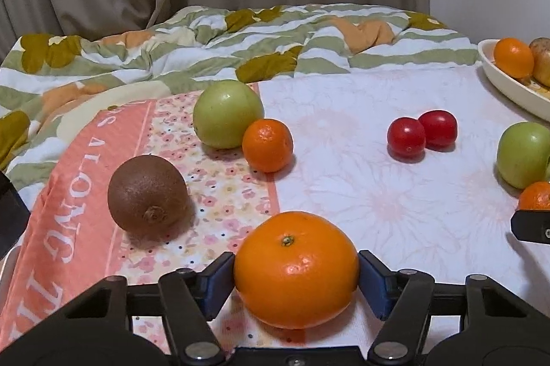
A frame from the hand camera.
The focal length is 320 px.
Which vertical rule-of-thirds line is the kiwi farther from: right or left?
right
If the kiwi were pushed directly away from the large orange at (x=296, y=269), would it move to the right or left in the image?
left
